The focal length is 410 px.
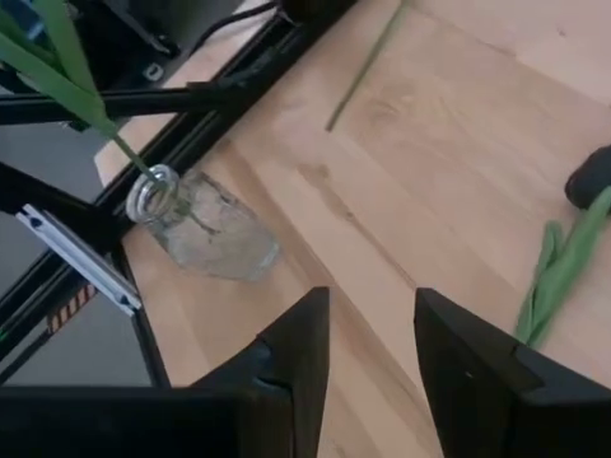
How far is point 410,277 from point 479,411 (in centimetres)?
24.6

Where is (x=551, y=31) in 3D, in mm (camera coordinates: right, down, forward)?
(205, -164, 323)

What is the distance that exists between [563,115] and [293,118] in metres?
0.26

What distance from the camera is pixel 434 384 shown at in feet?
0.28

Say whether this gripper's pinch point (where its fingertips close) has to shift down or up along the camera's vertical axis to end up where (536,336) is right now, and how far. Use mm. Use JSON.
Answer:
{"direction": "down", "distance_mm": 48}

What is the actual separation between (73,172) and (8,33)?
2.58 metres

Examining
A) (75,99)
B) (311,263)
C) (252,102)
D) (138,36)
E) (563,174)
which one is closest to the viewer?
(75,99)

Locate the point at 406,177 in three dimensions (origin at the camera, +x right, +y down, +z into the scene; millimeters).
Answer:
(86, -44, 343)

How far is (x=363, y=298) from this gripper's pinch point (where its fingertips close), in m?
0.22

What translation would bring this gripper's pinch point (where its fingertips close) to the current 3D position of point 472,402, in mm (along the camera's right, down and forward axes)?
(10, 11, -40)

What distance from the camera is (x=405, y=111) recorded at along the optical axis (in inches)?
14.57

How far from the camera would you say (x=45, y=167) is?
2.69 m

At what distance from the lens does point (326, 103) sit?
0.43 m

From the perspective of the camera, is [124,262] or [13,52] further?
[124,262]

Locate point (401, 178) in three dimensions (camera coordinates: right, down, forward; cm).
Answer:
(8.3, -4.3, 34.5)

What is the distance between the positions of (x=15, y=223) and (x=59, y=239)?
2.60 meters

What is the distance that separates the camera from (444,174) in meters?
0.33

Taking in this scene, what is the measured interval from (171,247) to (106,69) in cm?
248.6

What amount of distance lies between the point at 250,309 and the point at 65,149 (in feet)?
8.94

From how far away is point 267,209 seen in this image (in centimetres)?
41.3

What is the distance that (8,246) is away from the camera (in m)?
2.52

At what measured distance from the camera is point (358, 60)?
1.403 ft

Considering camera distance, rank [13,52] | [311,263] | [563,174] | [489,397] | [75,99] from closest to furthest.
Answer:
1. [489,397]
2. [13,52]
3. [75,99]
4. [563,174]
5. [311,263]

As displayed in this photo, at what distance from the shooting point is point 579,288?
0.24 metres

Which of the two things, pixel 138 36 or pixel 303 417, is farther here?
pixel 138 36

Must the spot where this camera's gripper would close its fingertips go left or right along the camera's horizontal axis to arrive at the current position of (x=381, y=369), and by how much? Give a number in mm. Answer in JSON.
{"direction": "right", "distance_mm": 36}

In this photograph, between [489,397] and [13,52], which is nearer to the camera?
[489,397]
